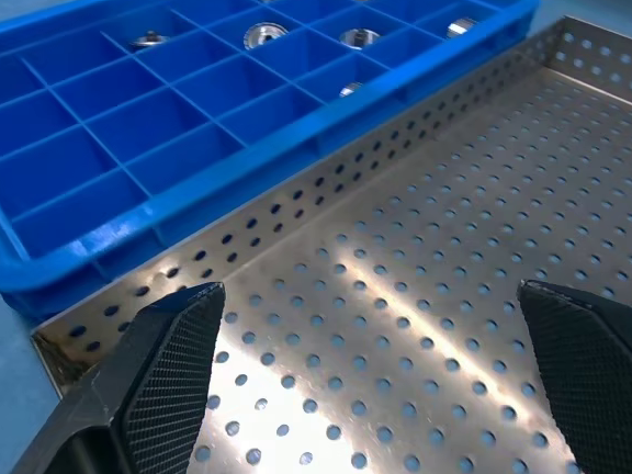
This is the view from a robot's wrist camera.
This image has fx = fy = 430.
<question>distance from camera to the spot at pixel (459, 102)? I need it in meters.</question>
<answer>about 0.32 meters</answer>
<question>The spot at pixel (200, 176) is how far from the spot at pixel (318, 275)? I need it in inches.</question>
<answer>about 3 inches</answer>
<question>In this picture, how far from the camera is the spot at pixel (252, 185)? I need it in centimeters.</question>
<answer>about 24 centimeters</answer>
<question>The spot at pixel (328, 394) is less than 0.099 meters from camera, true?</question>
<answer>no</answer>
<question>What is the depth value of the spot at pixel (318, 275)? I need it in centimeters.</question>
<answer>about 25 centimeters</answer>
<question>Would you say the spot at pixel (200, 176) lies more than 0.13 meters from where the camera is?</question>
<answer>yes</answer>
